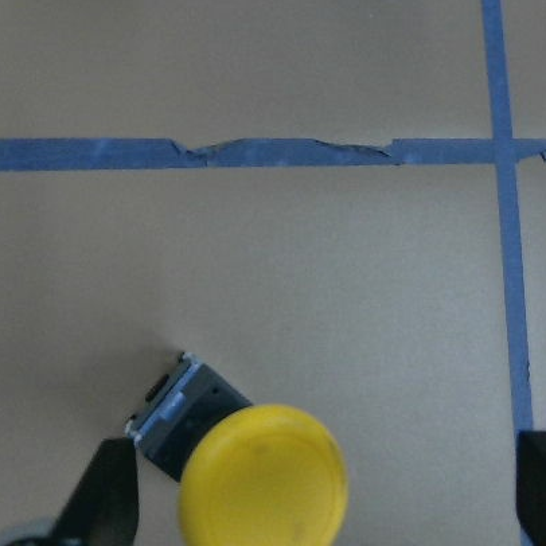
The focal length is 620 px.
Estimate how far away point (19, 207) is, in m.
0.187
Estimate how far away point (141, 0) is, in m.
0.203
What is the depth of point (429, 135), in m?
0.239
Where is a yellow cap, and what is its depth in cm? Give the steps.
Position in the image: (265, 478)
Endpoints: (183, 475), (346, 475)
Apparent size = 346 - 183 = 163 px
True size ≈ 4.3 cm
Distance from the camera = focal length * true size / apparent size = 620 * 4.3 / 163 = 16.4 cm
